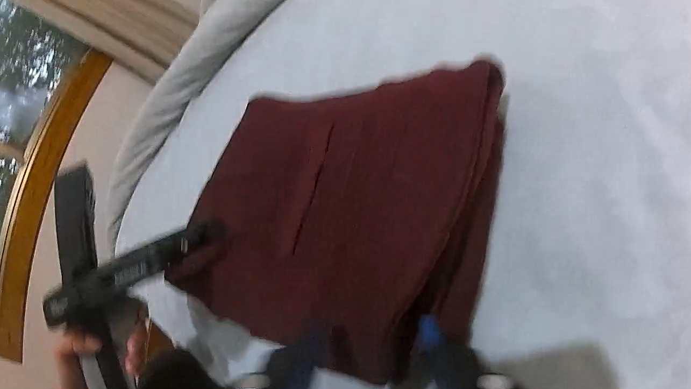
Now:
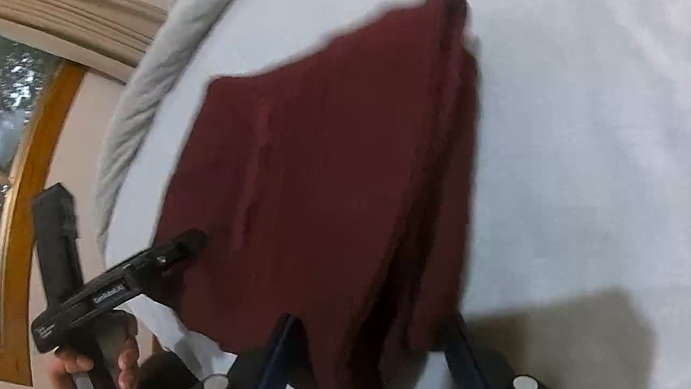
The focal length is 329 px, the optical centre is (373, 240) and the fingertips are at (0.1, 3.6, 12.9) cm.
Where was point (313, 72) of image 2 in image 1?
[361, 110]
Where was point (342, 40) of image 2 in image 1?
[391, 86]
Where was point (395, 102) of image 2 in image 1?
[439, 152]
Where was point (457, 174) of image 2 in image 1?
[480, 215]
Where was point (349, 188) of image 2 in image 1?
[395, 219]
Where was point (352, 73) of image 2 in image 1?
[401, 120]
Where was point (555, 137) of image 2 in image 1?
[560, 192]
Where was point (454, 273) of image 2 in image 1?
[470, 297]
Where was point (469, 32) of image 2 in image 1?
[502, 96]
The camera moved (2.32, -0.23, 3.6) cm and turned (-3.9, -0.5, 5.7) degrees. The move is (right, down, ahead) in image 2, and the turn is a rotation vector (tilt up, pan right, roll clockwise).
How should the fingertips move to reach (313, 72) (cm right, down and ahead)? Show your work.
Match in image 1: (361, 110)
Lens distortion: too large to triangulate
Depth: about 19.6 cm
Right of the camera: about -4.0 cm
Down from the camera: about -11.2 cm
Offset = (right, down, depth) - fingertips = (-4.0, -11.2, 19.6) - (0.1, 3.6, 12.9) = (-4.1, -14.8, 6.7) cm
Would closing now pinch that exact spot? no
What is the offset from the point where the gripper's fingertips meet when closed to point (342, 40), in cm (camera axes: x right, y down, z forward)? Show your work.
Match in image 1: (391, 86)
Lens distortion: too large to triangulate
Depth: about 18.4 cm
Right of the camera: about -2.0 cm
Down from the camera: about -13.0 cm
Offset = (right, down, depth) - fingertips = (-2.0, -13.0, 18.4) - (0.1, 3.6, 12.9) = (-2.1, -16.6, 5.5) cm
Would closing now pinch that exact spot? no
